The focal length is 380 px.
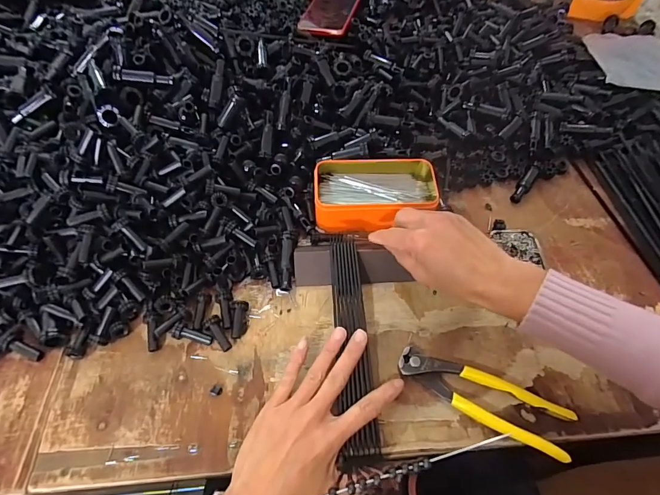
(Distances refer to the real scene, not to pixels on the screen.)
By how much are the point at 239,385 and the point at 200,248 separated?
0.150 m

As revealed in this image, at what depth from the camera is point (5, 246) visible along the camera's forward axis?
0.396 metres

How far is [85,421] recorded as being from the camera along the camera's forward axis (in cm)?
35.6

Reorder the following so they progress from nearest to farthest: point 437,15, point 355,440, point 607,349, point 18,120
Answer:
1. point 607,349
2. point 355,440
3. point 18,120
4. point 437,15

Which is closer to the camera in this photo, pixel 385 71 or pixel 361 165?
pixel 361 165

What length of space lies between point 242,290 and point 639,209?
498 mm

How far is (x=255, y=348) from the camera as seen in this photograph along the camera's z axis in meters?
0.395

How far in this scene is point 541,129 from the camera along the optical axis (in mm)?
523

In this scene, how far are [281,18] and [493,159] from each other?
1.292ft

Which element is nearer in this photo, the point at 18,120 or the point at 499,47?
the point at 18,120

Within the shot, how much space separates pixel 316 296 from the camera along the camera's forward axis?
0.425 metres

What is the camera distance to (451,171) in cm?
50.0

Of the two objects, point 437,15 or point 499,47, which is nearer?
point 499,47

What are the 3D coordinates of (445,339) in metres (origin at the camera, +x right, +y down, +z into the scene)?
(0.123, 0.097, 0.399)

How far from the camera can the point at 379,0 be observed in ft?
2.351

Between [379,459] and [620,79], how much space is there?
1.974ft

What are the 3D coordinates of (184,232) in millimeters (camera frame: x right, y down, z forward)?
(-155, -16, 421)

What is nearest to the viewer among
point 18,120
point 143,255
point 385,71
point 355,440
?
point 355,440

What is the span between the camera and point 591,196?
1.623 ft

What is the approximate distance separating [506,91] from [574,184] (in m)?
0.163

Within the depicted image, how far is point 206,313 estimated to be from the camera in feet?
1.341

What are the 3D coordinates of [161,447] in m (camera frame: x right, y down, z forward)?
(-0.148, 0.177, 0.346)

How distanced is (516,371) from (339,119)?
36.3 cm
